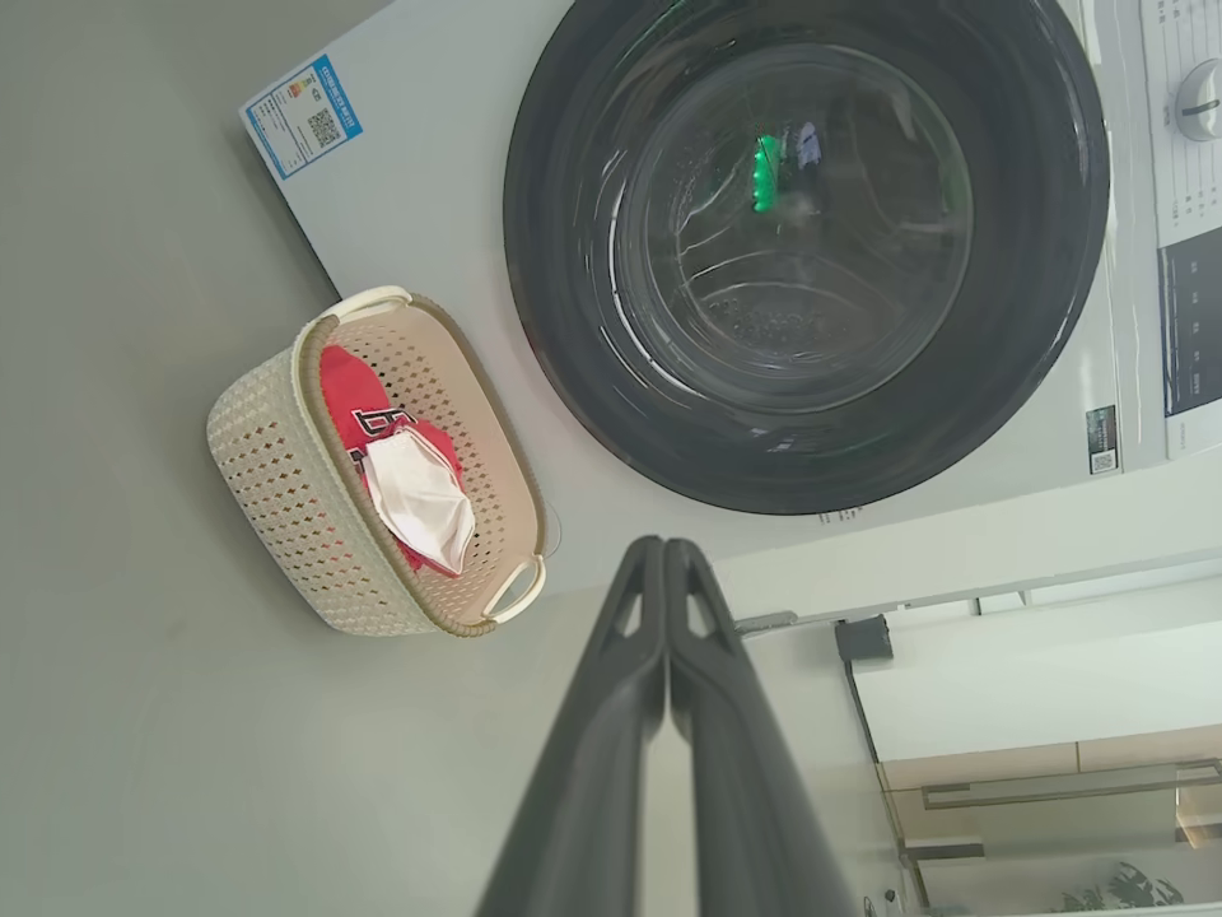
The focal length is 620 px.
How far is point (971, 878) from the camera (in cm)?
380.5
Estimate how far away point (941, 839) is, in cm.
383.0
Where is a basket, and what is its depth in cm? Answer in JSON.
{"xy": [293, 479], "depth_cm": 42.7}
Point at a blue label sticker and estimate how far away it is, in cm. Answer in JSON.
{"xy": [304, 122], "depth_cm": 52.1}
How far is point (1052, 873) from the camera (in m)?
3.644
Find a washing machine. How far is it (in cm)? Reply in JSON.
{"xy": [836, 243], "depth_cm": 52.7}
